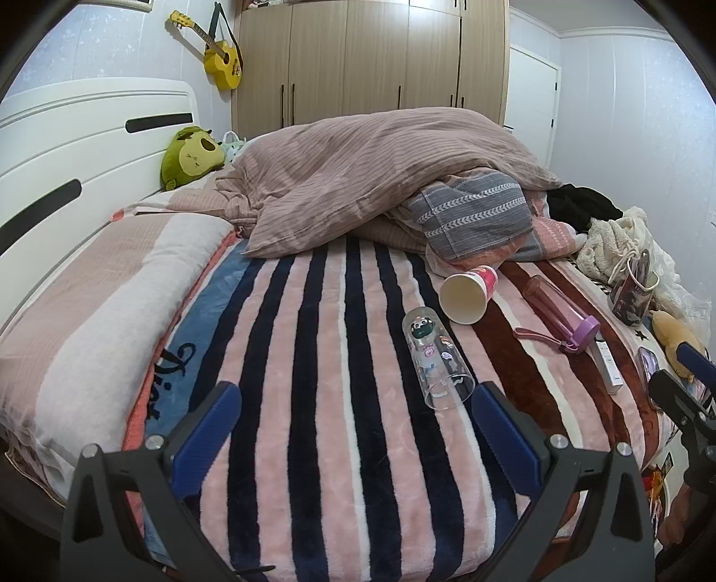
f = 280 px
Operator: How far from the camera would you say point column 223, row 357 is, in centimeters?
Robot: About 34.0 cm
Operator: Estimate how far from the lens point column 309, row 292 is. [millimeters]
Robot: About 475 mm
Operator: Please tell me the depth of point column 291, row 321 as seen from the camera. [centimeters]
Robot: About 40.8 cm
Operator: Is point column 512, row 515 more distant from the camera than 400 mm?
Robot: No
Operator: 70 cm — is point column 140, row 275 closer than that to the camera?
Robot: Yes
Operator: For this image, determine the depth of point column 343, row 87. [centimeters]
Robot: About 153.1 cm
